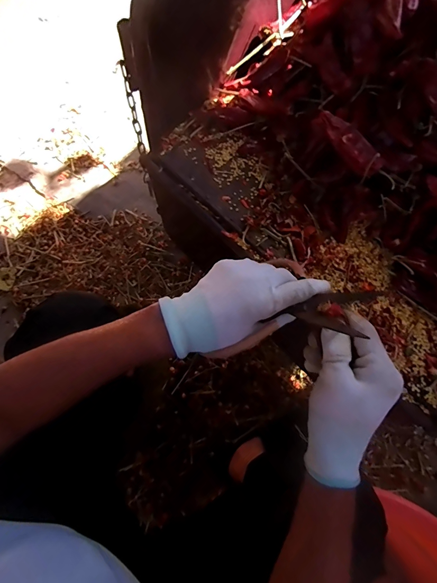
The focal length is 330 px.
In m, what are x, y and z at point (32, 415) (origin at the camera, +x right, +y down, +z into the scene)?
(-0.185, 0.122, 0.324)

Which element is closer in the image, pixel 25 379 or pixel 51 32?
pixel 25 379

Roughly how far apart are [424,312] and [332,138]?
25.2 cm

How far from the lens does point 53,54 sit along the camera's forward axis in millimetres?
1235

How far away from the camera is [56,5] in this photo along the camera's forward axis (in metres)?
1.165

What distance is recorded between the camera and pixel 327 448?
0.881ft

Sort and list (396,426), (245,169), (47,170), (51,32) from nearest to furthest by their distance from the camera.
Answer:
(245,169) → (396,426) → (47,170) → (51,32)

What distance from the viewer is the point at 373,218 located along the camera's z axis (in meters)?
0.453

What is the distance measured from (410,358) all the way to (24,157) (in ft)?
3.660

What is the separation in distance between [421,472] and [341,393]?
730 mm

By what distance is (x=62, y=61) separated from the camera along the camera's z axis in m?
1.239

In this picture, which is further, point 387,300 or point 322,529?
point 387,300

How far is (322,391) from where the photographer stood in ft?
0.907

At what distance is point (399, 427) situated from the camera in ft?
2.686

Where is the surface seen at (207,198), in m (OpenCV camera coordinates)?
(-0.016, -0.132, 0.467)

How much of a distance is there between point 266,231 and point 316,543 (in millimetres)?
341

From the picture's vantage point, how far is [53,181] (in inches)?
37.33

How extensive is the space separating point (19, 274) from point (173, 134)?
2.089 feet

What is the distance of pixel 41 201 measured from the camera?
0.969m

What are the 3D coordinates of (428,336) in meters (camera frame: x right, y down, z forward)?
(0.265, 0.057, 0.414)

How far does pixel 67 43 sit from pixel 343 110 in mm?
1299

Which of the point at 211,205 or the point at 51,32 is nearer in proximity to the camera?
the point at 211,205

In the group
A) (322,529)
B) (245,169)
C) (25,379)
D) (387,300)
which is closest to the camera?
(322,529)
